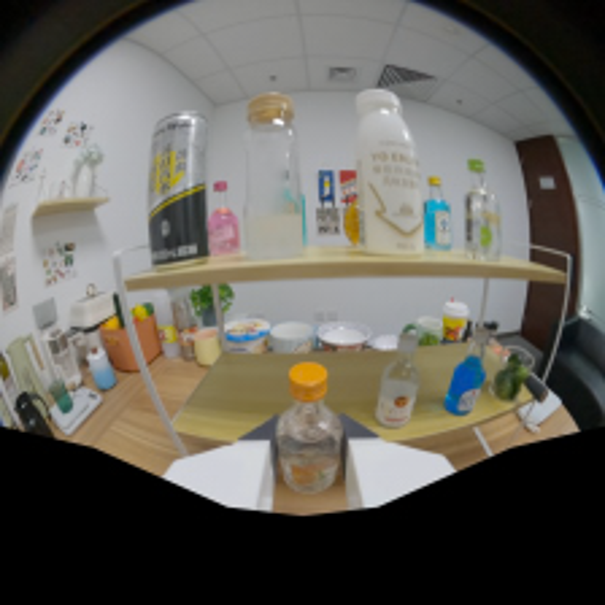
Of the spot at (x=311, y=419) and the two-level shelf near (x=338, y=266), which is a longer way from the camera?
the two-level shelf near (x=338, y=266)
distance camera the blue container near (x=465, y=384)
Roughly is fine. Don't use digits.
nineteen centimetres
How far away does the table near (x=244, y=392) sit from the point where this was shot? Roughly is fine. Don't use digits.
twenty-eight centimetres
Taking 6 centimetres as the threshold, is the orange cap near (x=309, y=382) beyond it from the camera?
yes
